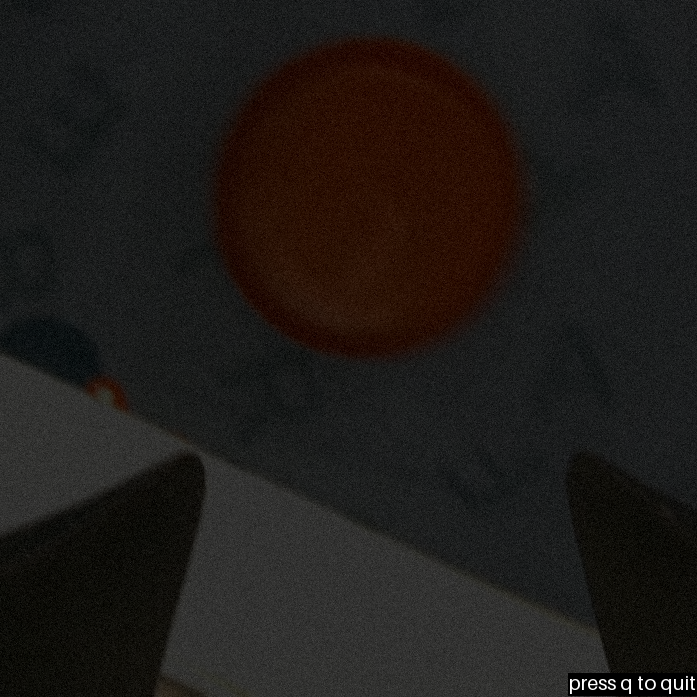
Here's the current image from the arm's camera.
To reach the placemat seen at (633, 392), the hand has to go right.
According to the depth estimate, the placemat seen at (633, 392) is 14.5 inches from the camera.
